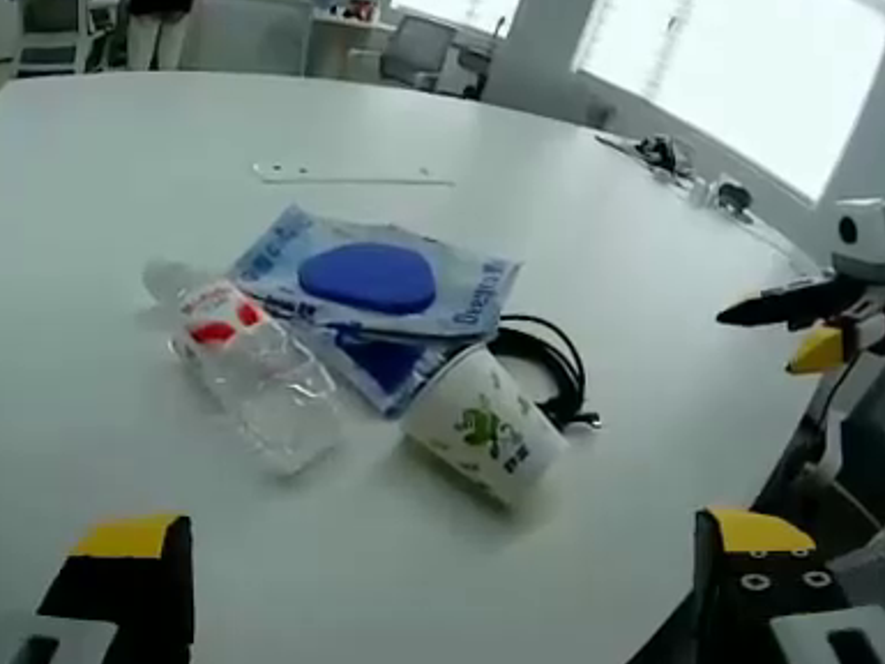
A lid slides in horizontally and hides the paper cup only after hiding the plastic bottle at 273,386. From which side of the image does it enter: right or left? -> left
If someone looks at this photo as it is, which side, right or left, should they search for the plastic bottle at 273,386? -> left
